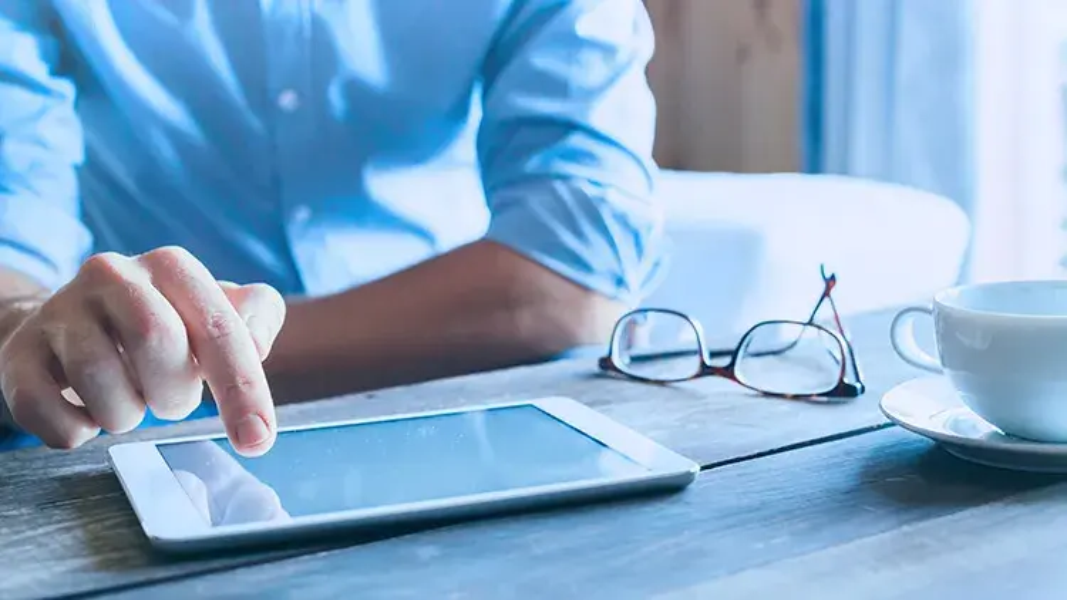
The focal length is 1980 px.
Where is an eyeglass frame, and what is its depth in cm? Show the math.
Location: (734, 353)
Endpoints: (598, 361), (854, 350)
Apparent size = sqrt((854 - 598)^2 + (361 - 350)^2) = 256 px
True size: about 11.9 cm
Distance from the camera = focal length * true size / apparent size = 1980 * 11.9 / 256 = 92.0 cm
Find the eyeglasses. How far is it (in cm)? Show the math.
Location: (750, 360)
Endpoints: (611, 346), (855, 360)
Apparent size = sqrt((855 - 611)^2 + (360 - 346)^2) = 244 px
True size: about 12.3 cm
Distance from the camera = focal length * true size / apparent size = 1980 * 12.3 / 244 = 99.8 cm
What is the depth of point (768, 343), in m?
1.022
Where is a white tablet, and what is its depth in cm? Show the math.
Location: (390, 471)
Endpoints: (125, 492), (693, 462)
Apparent size = sqrt((693 - 125)^2 + (492 - 462)^2) = 569 px
True size: about 22.3 cm
Distance from the camera = focal length * true size / apparent size = 1980 * 22.3 / 569 = 77.6 cm
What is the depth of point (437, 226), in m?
1.269
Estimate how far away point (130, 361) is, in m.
0.793
